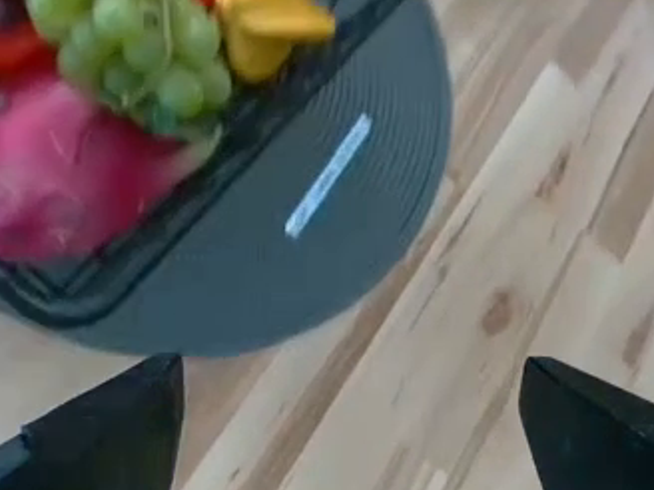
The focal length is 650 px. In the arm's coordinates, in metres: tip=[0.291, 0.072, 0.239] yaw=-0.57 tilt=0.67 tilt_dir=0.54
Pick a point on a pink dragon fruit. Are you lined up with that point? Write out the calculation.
Pink dragon fruit: at (54, 180)
Going straight down, the gripper lands at: (168, 417)
Gap right in the image: about -0.063 m
Gap up in the image: about 0.095 m
Image right, in the arm's axes = (cos(yaw), sin(yaw)) = (cos(-0.57), sin(-0.57)) = (0.842, -0.540)
Image up, in the arm's axes = (-sin(yaw), cos(yaw)) = (0.540, 0.842)
Move = gap right * image right + gap up * image up = -0.063 * (0.842, -0.540) + 0.095 * (0.540, 0.842) = (-0.002, 0.114) m
Goal = tip + move = (0.291, 0.072) + (-0.002, 0.114) = (0.289, 0.186) m
Distance to move = sqrt((-0.002)^2 + 0.114^2) = 0.114 m
Lined up (within 0.02 m)? 0.114 >= 0.02, so no
